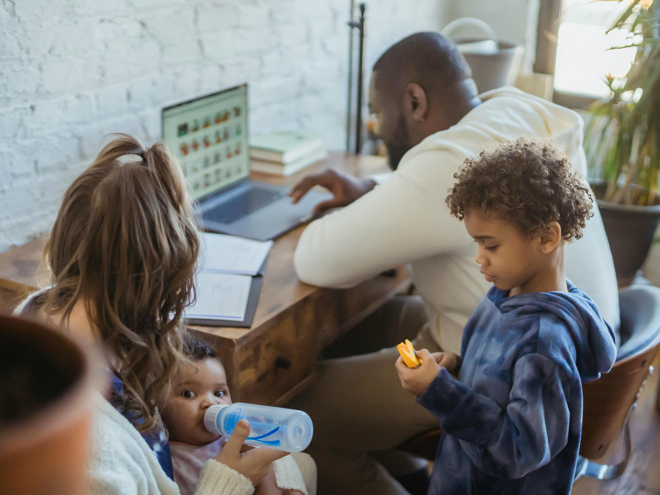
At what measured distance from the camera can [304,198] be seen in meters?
1.76

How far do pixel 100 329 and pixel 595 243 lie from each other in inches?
39.5

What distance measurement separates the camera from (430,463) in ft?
6.01

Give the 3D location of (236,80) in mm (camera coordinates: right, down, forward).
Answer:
(-301, -535, 1994)

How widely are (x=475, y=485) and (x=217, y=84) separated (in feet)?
4.63

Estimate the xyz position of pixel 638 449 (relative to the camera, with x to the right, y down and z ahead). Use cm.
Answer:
(95, 62, 188)

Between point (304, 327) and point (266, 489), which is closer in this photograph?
point (266, 489)

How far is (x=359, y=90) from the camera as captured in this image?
2092 millimetres

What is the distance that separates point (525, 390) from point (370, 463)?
690 mm

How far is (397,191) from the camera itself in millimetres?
1216

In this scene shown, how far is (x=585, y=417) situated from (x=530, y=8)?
2430 millimetres

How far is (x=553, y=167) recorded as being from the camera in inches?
35.7

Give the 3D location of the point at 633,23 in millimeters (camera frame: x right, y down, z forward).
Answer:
(1036, -765, 2086)

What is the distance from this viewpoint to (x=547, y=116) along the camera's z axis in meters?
1.37

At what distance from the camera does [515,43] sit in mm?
2808

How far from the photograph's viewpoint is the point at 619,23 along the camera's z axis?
2.06 meters

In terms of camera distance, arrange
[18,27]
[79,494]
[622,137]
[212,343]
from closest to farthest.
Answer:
[79,494] → [212,343] → [18,27] → [622,137]

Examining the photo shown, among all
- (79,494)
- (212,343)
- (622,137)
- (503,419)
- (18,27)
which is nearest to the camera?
(79,494)

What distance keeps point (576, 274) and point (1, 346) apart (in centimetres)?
120

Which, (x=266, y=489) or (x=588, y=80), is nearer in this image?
(x=266, y=489)

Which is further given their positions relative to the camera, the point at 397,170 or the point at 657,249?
the point at 657,249

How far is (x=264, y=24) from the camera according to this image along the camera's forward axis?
2.05 m

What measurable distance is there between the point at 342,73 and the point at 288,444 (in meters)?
1.90
